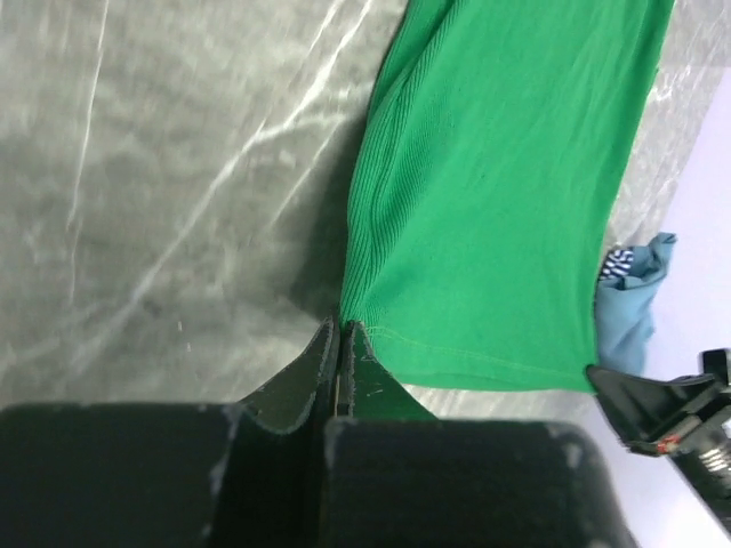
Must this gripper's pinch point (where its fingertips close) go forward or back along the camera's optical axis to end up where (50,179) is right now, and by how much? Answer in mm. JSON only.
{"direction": "back", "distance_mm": 18}

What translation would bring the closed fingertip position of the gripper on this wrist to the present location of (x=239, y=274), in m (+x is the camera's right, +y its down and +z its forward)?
(-0.046, -0.019, 0.038)

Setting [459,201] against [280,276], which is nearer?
[280,276]

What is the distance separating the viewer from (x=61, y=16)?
0.121m

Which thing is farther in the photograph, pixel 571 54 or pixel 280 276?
pixel 571 54

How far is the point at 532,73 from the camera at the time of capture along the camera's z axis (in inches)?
11.45

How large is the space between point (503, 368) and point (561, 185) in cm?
15.8

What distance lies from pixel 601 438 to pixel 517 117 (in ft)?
2.218

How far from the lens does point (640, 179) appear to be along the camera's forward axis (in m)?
0.563

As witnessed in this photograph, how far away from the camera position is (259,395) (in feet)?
0.279

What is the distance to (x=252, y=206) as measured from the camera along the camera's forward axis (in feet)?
0.596

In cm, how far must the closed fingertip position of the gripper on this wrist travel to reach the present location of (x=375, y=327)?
9.3

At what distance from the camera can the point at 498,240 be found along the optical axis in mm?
316

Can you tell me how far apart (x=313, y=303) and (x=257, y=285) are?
36 millimetres

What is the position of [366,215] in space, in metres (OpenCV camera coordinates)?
(0.001, -0.029, 0.210)

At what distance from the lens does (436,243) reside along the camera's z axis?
267 millimetres

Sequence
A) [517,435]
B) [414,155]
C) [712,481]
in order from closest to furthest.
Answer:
[517,435], [414,155], [712,481]

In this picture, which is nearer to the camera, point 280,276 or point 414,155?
point 280,276

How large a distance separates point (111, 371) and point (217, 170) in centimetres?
8.3

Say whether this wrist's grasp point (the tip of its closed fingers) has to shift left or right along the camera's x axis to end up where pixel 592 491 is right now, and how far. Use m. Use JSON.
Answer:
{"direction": "right", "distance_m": 0.022}

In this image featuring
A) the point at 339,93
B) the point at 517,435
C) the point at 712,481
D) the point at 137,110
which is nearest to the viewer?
the point at 517,435

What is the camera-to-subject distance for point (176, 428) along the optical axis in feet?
0.108

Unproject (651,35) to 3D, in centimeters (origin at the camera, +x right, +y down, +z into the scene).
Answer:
(27.0, -22.6, 41.5)

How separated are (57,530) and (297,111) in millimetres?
176

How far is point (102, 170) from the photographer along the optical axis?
139mm

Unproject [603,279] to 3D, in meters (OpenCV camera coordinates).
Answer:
(0.294, 0.003, 0.544)

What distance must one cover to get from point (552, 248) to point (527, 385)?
122 millimetres
